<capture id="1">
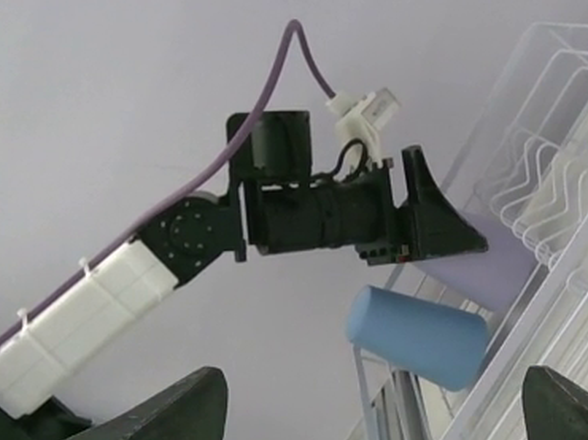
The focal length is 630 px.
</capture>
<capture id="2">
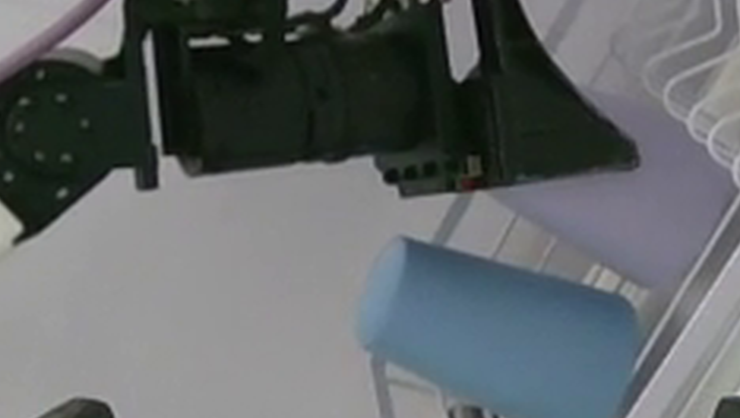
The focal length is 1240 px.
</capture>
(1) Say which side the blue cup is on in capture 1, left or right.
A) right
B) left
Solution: A
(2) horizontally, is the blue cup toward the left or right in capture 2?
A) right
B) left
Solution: A
